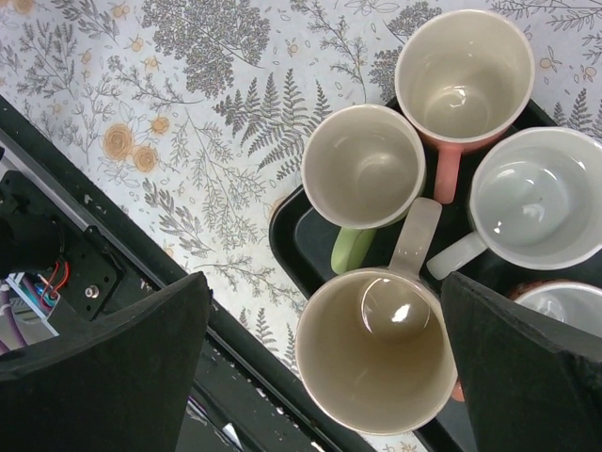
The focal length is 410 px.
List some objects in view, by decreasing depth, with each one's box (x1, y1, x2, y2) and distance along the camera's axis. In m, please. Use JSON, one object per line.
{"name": "white mug", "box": [301, 105, 425, 274], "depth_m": 0.356}
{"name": "pink mug", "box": [395, 9, 535, 204], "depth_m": 0.324}
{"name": "beige mug", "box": [296, 198, 457, 435], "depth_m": 0.282}

